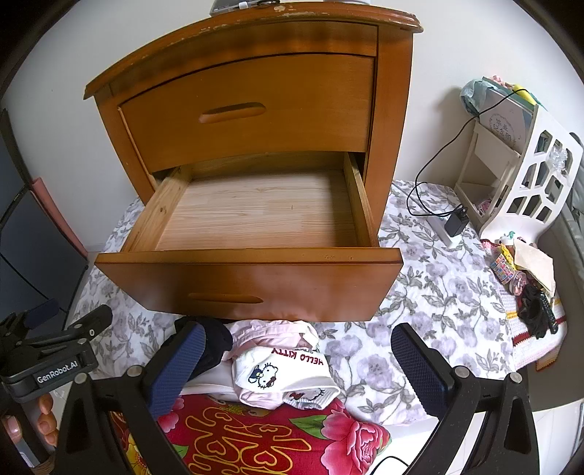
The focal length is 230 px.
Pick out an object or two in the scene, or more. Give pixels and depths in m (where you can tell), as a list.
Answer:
- white rack (522, 175)
- red flowered blanket (263, 439): 0.177 m
- grey floral quilt (431, 292): 0.441 m

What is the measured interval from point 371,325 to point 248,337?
0.249 m

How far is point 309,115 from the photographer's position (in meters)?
0.258

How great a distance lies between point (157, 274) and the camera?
0.736 feet

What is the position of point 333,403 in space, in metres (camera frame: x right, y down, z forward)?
(0.052, 0.206, 0.264)

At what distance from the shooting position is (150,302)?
0.977 feet

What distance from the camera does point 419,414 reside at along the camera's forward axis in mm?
294

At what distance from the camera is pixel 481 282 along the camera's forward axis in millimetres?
435

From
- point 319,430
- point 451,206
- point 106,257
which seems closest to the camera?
point 319,430

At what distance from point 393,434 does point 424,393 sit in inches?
13.99

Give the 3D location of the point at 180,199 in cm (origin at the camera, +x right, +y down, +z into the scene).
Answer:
(-24.6, -12.3, 42.1)

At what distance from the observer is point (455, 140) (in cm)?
54.8

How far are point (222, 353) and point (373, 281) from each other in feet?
0.701

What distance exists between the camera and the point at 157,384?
0.205 feet

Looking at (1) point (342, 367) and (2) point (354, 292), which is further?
(1) point (342, 367)

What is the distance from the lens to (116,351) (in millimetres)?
392

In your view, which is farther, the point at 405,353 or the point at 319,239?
the point at 319,239

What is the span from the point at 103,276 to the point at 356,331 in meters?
0.762
